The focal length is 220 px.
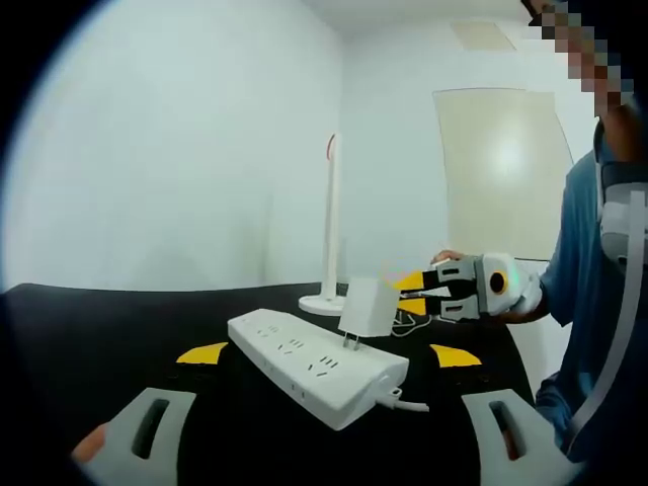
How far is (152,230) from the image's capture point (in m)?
0.395

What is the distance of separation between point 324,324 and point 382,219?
618 mm

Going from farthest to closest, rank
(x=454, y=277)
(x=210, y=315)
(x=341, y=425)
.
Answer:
(x=210, y=315) > (x=454, y=277) > (x=341, y=425)

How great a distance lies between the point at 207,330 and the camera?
0.258 m

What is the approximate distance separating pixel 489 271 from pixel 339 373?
0.195 m

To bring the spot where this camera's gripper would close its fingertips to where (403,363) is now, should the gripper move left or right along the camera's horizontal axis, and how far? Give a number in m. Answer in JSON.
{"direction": "right", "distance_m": 0.062}

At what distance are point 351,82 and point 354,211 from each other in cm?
81.7

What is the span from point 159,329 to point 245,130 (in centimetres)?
63.0

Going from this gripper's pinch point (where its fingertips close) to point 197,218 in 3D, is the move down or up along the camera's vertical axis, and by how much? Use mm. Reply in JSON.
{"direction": "up", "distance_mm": 131}

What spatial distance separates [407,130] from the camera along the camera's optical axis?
0.796 meters

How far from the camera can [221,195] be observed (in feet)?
1.816

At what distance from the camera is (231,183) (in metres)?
0.577

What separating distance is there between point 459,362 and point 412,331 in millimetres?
265

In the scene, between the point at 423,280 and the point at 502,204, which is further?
the point at 502,204

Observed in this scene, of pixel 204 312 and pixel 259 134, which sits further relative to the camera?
pixel 259 134

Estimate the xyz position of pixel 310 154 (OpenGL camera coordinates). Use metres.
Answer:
(-0.071, 0.399, -0.850)

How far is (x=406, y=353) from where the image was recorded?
238 mm

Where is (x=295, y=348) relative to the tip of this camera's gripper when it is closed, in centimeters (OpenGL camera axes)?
(-2.6, -3.8, -4.9)

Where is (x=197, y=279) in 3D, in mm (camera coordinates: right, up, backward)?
(-351, -86, -503)

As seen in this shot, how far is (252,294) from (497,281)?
0.541 meters

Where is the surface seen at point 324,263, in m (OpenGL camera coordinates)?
(-0.006, -0.037, -0.515)

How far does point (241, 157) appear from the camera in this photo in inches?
23.45

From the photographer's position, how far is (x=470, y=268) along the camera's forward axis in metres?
0.225

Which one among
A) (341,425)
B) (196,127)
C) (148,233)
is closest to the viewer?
(341,425)

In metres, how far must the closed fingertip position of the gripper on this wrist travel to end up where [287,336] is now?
0.090

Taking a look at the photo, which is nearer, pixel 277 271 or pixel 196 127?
pixel 196 127

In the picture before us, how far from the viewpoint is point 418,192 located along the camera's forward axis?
772 millimetres
